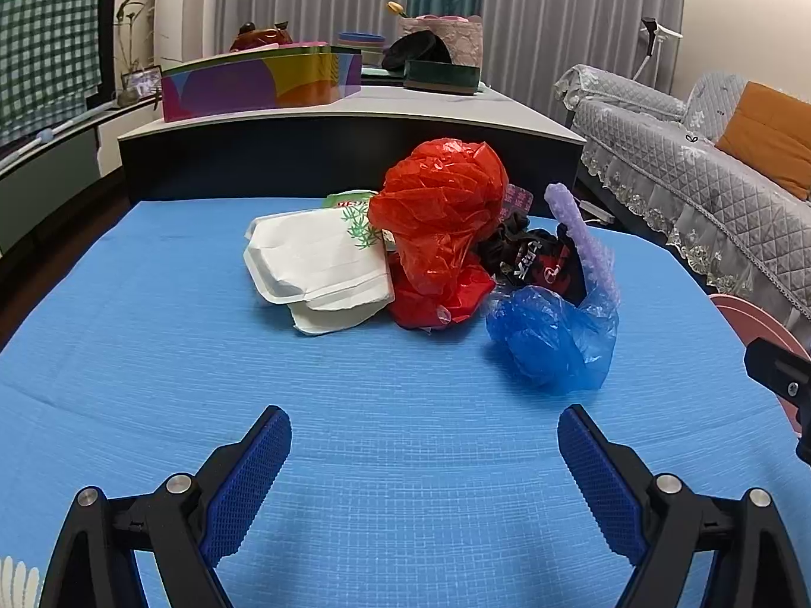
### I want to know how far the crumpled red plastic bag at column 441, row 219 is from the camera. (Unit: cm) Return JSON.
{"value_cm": 19.9}

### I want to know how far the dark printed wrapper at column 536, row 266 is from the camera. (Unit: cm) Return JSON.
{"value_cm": 25.5}

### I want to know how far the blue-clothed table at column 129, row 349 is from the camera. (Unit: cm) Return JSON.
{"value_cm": 19.0}

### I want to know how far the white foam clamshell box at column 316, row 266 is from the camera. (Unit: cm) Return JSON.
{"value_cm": 22.3}

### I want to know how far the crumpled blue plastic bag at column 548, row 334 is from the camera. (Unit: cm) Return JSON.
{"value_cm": 17.9}

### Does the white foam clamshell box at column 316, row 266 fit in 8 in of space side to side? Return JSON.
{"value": true}

